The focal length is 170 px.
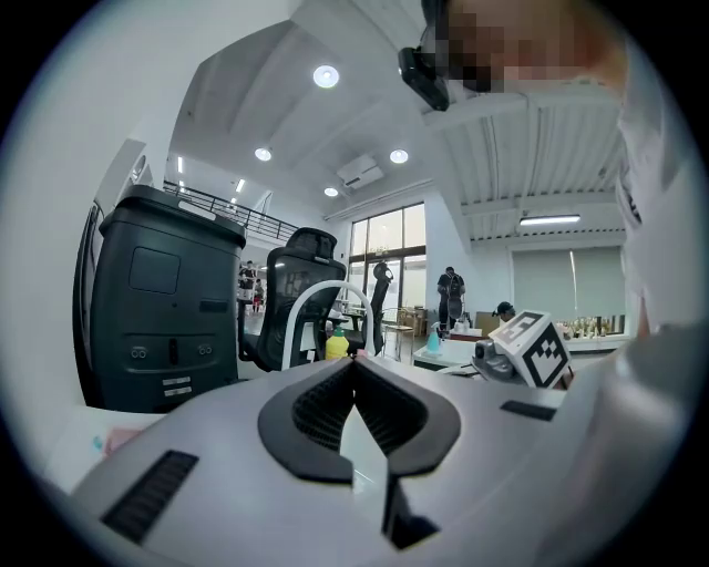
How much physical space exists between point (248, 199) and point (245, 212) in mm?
594

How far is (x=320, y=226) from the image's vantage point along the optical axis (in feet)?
21.92

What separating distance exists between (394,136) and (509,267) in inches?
165.91

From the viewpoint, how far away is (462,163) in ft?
5.51

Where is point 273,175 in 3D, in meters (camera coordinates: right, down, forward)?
(-2.687, -3.537, 4.770)

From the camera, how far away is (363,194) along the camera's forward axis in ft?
17.88

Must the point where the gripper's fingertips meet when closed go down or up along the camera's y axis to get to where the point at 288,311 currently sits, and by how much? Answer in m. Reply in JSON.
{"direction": "down", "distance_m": 0.114}

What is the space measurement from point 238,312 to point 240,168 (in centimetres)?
563.4

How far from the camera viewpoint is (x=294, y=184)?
5.34m

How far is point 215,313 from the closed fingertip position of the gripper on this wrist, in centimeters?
64.1

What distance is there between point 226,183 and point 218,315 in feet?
20.02

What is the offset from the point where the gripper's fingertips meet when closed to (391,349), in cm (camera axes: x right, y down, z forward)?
(64.4, 111.7, 255.5)

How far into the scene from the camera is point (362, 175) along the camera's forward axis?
15.806 feet

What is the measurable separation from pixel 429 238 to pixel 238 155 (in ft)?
20.23

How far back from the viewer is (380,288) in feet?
4.41

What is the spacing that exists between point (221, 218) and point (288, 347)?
0.49m

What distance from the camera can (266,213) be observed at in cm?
516.8

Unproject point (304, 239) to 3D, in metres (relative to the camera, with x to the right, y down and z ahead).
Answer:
(-0.261, -0.217, 0.858)

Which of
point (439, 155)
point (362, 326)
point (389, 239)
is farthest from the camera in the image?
point (389, 239)

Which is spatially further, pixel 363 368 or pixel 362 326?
pixel 362 326

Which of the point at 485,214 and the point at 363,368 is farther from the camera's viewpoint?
the point at 485,214

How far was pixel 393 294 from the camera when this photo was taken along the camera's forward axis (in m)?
5.15

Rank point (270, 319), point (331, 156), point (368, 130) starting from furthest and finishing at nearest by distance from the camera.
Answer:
point (331, 156) → point (368, 130) → point (270, 319)

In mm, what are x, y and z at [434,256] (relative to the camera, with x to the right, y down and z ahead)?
(2215, -652, 4238)

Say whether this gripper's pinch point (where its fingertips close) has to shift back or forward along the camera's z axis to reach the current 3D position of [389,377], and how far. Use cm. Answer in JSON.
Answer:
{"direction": "back", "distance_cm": 3.3}

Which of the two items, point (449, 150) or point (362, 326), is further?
point (449, 150)

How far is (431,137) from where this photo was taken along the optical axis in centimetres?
129.0
